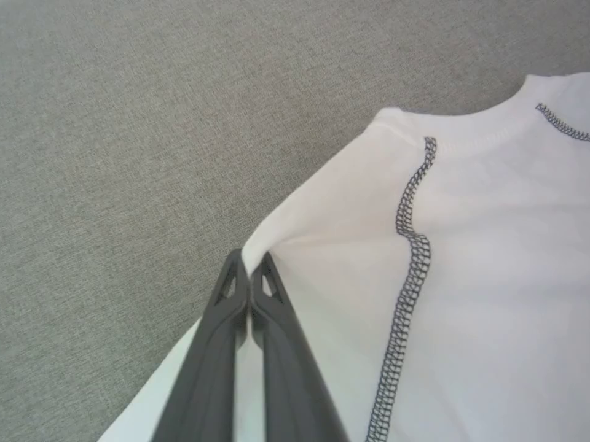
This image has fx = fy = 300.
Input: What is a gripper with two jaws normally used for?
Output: Grasping and holding things
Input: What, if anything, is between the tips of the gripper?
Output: The gripper is pinching a fold of white fabric at its edge.
Input: Is it the case that the surface at 567,170 lies farther from the camera than the surface at 377,318? Yes or no?
Output: Yes.
Input: Between the surface at 565,274 and the surface at 67,291, which is at greater depth?
Output: surface at 565,274
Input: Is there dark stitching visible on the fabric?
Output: Yes, there is.
Input: Tell me the distance from the viewpoint to the garment near 514,275. Use mm.
Output: 163
